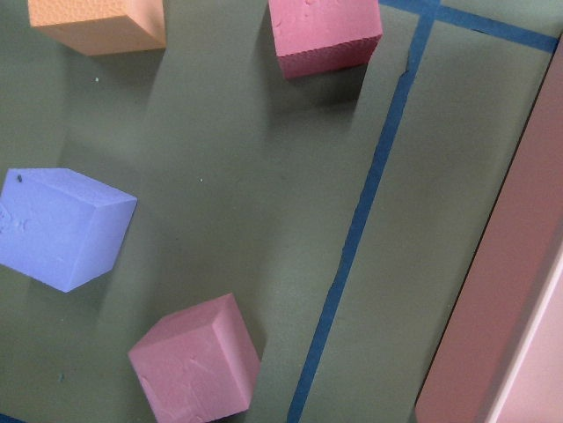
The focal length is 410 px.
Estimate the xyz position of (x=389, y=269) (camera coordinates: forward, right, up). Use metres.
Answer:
(0.292, 0.076, -0.042)

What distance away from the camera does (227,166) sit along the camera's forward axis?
11.59 inches

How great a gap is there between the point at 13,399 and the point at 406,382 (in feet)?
1.025

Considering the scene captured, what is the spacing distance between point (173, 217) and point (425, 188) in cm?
18.2

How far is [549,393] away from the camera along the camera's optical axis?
0.952 feet

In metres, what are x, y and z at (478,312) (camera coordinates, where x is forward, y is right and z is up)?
(0.247, 0.119, -0.062)

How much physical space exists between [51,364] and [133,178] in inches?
6.48

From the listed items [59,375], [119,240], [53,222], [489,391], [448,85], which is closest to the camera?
[489,391]

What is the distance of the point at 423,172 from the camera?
0.283 metres

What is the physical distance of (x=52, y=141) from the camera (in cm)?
30.4

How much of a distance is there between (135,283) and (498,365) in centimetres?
24.5

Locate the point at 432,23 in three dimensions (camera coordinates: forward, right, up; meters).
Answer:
(0.273, 0.101, 0.125)

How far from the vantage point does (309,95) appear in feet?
0.933

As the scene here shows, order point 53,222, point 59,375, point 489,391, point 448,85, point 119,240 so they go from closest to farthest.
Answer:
point 489,391, point 53,222, point 448,85, point 119,240, point 59,375

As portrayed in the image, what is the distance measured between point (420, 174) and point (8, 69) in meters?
0.311

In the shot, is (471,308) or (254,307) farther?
(254,307)

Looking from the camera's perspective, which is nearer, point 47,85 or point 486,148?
point 486,148

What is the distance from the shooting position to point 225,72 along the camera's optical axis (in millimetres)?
288

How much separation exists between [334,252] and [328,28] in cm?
14.8

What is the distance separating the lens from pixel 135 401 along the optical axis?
1.047ft

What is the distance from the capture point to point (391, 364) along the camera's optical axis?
0.979 ft

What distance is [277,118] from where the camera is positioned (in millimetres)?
288
